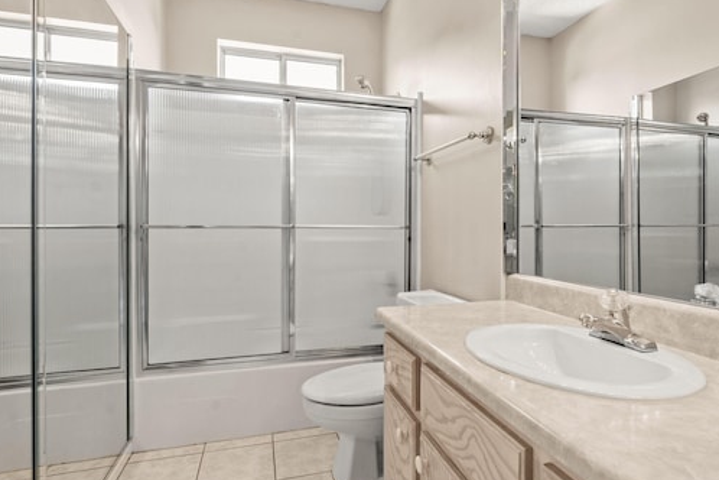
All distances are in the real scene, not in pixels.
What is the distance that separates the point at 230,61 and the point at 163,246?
1903 mm

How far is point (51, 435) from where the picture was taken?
1.38 metres

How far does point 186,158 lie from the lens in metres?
2.15

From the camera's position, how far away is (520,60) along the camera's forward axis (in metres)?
1.45

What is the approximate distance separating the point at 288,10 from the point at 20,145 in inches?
102

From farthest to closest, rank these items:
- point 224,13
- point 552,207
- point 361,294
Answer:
point 224,13, point 361,294, point 552,207

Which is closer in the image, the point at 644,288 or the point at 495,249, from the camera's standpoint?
the point at 644,288

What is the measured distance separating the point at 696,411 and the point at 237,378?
2060mm

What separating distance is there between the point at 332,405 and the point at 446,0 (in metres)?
2.03

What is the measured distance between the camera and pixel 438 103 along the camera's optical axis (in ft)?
7.13

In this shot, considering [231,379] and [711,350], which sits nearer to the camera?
[711,350]

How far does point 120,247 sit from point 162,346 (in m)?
0.55

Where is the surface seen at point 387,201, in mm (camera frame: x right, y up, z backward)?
(181, 238, -2461)

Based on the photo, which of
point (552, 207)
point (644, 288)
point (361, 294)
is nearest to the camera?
point (644, 288)

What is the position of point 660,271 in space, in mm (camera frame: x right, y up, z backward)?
(769, -79, -977)

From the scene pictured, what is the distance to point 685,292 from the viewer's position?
35.8 inches

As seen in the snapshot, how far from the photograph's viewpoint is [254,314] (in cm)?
227

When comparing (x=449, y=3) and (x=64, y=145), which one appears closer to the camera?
(x=64, y=145)

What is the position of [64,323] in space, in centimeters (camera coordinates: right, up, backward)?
(-105, -29, -150)

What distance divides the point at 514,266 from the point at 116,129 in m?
1.86

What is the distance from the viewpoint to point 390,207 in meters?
2.47

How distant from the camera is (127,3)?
6.89ft

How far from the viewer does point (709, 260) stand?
87 centimetres
